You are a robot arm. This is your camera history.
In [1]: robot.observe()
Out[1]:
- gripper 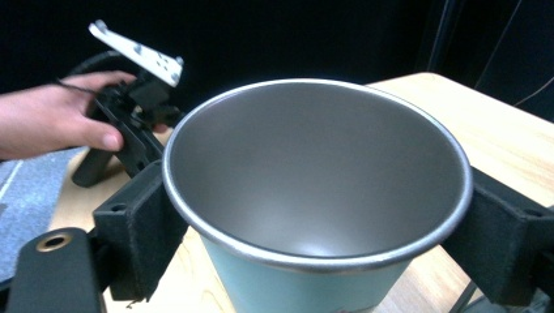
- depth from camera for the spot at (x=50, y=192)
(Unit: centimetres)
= 135.5
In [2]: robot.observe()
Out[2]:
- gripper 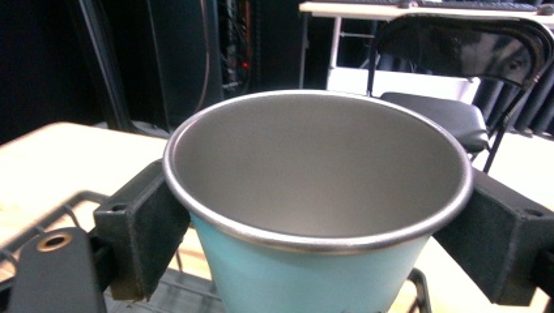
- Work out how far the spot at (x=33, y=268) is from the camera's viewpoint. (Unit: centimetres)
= 5.1
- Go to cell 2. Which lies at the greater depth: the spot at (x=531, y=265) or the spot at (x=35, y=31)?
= spot at (x=35, y=31)
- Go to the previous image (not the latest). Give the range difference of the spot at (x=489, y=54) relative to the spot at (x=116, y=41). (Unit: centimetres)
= 98.5
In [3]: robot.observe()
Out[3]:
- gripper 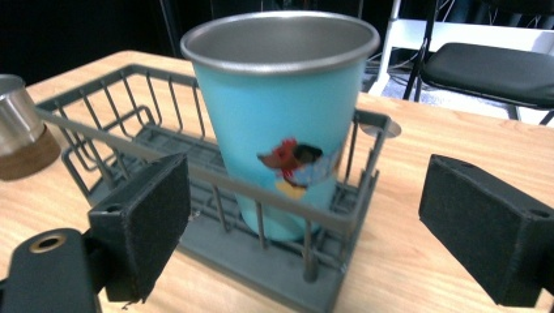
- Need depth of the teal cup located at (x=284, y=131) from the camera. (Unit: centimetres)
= 11.5
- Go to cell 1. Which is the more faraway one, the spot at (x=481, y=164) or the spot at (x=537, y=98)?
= spot at (x=537, y=98)
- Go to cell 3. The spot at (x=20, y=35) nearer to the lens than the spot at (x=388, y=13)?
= Yep
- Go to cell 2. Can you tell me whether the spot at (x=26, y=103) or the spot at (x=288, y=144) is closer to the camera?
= spot at (x=288, y=144)
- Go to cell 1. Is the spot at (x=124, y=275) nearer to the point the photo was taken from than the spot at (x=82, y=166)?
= Yep
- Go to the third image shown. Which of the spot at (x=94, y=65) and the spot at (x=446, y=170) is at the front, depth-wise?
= spot at (x=446, y=170)
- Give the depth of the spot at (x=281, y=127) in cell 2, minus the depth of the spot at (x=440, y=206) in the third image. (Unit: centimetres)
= 4.3
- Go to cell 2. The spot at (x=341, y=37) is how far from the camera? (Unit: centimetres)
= 179.9
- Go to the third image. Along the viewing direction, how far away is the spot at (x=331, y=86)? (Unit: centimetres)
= 10.6
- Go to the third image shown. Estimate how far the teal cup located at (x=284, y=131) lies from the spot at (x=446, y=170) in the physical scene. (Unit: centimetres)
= 5.9
